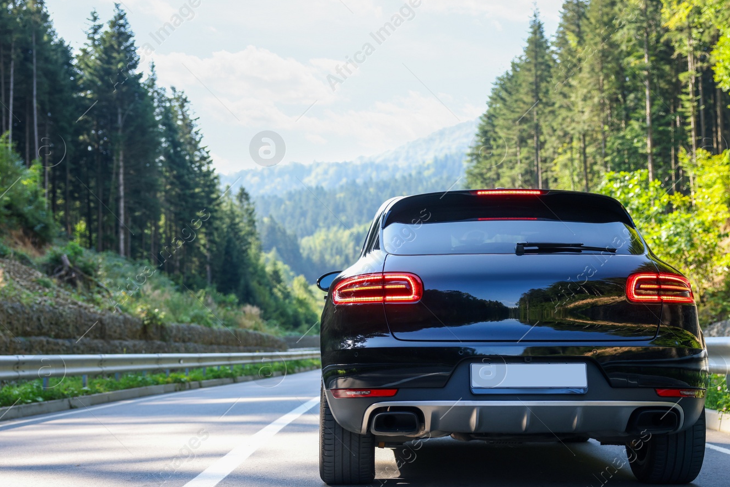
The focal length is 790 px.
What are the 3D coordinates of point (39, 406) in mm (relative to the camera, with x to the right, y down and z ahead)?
(-4237, 2129, 10313)

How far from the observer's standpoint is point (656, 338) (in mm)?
4183

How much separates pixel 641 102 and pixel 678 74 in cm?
630

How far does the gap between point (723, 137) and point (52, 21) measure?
51489mm

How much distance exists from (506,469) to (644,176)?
1455cm

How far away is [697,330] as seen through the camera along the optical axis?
4374 millimetres

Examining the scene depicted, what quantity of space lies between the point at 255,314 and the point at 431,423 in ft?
163

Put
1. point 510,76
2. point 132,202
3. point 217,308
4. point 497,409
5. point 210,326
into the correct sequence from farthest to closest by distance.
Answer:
1. point 510,76
2. point 132,202
3. point 217,308
4. point 210,326
5. point 497,409

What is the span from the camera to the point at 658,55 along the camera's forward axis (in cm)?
5307

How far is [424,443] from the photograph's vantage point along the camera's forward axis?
21.7 ft

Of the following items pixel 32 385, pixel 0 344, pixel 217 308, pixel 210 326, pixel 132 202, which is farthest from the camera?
pixel 132 202

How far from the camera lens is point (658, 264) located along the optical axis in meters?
4.40

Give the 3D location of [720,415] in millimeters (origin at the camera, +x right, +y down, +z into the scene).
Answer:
(3534, 1710, 7748)

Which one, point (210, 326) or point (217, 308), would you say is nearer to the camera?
point (210, 326)

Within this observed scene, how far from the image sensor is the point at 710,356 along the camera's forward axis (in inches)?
334

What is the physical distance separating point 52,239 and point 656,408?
3025 centimetres

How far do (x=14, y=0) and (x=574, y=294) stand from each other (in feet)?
182

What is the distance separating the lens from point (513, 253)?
4.34m

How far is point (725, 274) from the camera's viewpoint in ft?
53.5

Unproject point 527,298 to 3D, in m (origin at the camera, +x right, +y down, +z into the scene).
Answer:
(0.86, 0.29, 4.16)

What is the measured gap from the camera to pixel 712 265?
1684 centimetres

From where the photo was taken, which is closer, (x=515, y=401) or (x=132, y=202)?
(x=515, y=401)

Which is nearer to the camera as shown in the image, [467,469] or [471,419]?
[471,419]
